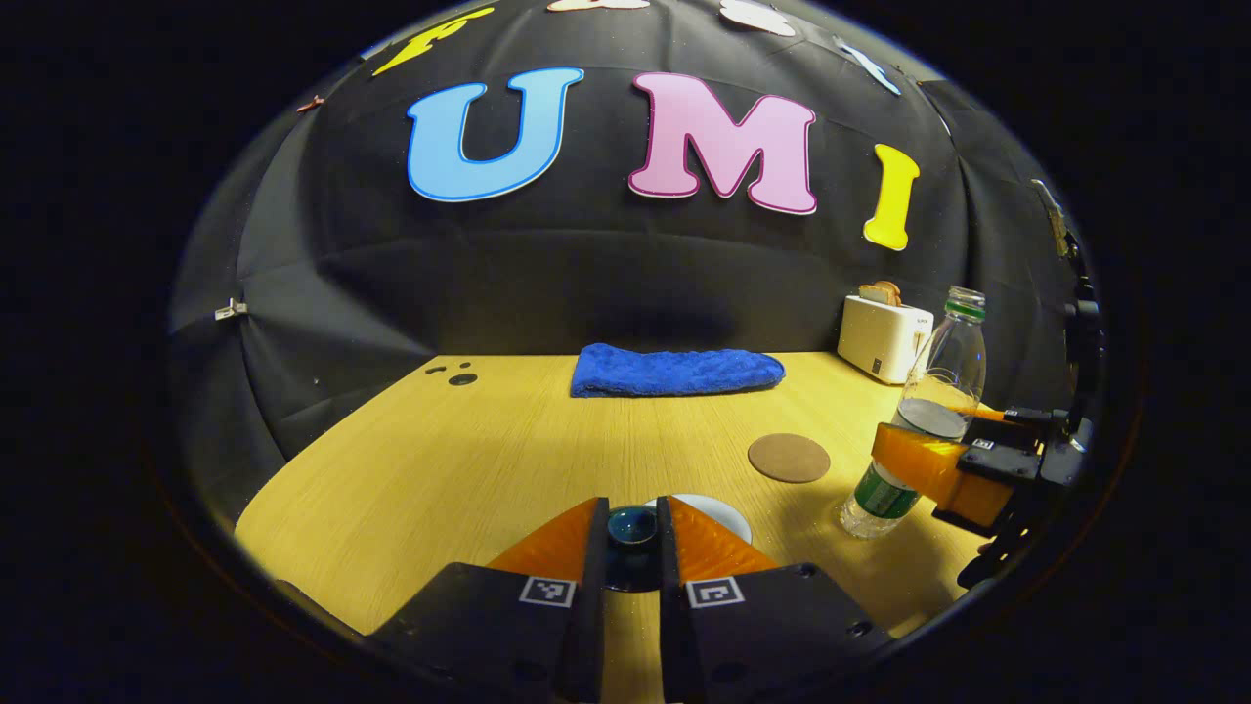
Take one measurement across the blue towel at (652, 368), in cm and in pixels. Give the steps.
Actual span ≈ 34.3 cm
Edges: (574, 370), (782, 366)
Apparent span = √((782 − 574)² + (370 − 366)²) = 208 px
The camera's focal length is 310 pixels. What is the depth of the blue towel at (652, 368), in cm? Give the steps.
Depth = focal length × actual span / apparent span = 310 × 34.3 / 208 = 51.1 cm
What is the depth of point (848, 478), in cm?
23.3
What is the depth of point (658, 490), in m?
0.26
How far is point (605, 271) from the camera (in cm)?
52.5
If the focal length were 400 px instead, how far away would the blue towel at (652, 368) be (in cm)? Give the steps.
Depth = focal length × actual span / apparent span = 400 × 34.3 / 208 = 66.0 cm
